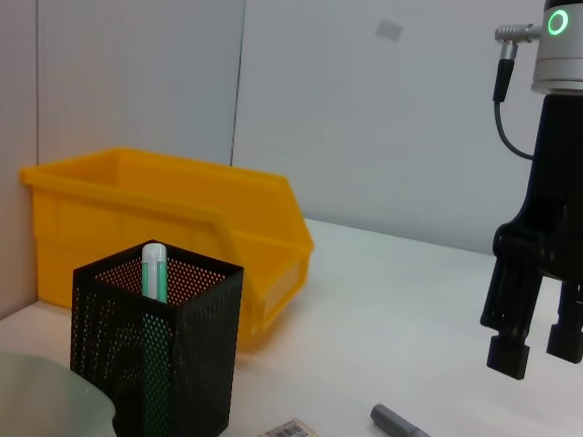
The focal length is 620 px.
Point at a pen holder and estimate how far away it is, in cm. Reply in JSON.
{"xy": [160, 358], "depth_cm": 32.2}
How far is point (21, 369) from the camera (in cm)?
35.0
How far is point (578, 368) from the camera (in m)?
0.514
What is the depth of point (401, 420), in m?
0.399
